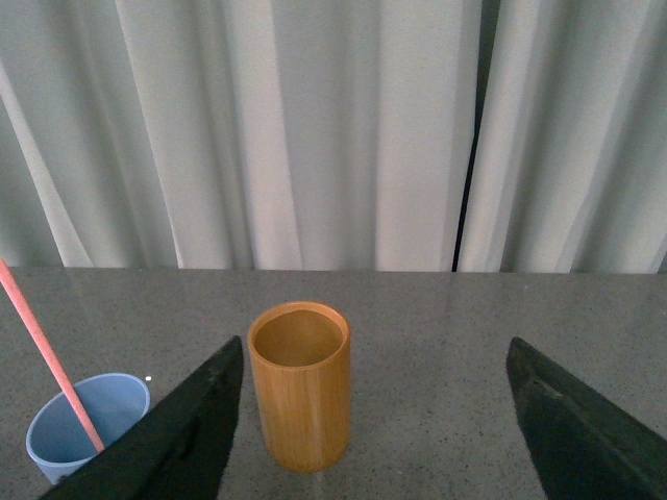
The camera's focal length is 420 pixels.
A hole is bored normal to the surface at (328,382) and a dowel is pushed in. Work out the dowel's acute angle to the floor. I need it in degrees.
Approximately 0 deg
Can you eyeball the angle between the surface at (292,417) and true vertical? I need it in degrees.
Approximately 1 deg
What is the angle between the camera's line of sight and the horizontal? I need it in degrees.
Approximately 29 deg
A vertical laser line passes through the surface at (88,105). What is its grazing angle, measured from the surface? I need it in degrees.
Approximately 2 deg
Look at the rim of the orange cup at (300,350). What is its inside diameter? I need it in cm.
Approximately 7.2 cm
